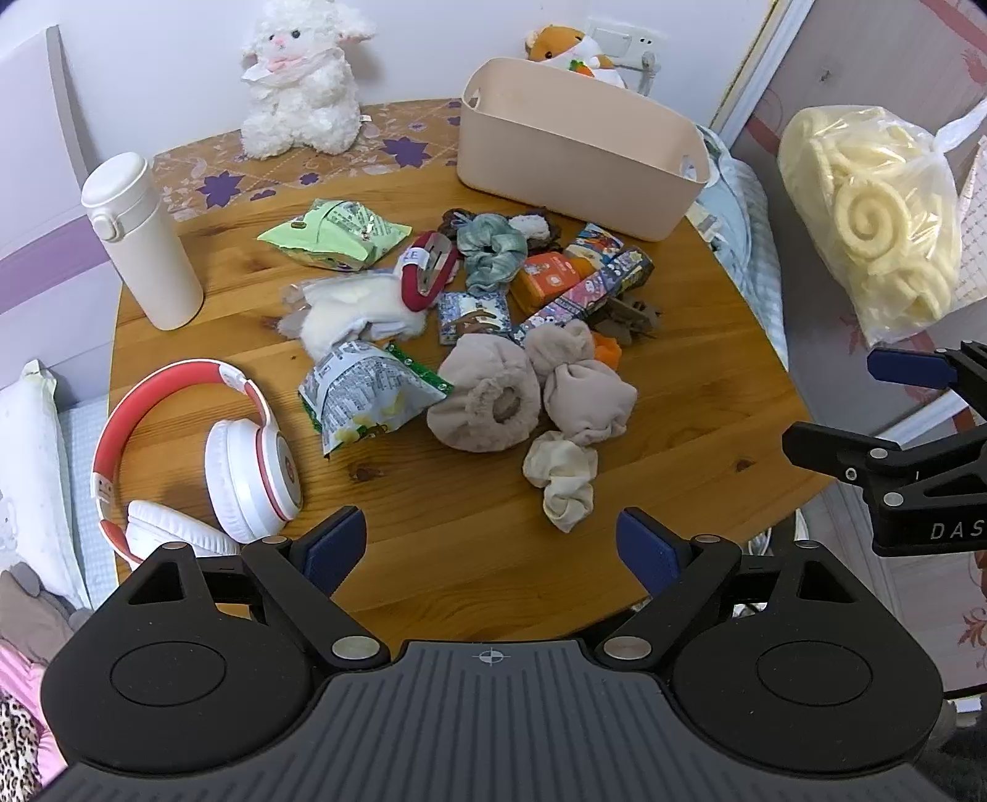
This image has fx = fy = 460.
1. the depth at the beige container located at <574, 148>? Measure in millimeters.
The beige container located at <574, 148> sits about 402 mm away.
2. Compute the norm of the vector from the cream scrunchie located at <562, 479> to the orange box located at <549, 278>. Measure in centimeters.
Approximately 18.5 cm.
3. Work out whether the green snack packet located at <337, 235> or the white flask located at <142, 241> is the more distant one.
The green snack packet is deeper.
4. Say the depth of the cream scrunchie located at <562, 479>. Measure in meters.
Maybe 0.329 m.
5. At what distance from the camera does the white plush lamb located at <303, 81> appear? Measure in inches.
Around 16.5 in.
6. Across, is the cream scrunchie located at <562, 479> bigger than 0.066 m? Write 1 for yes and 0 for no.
0
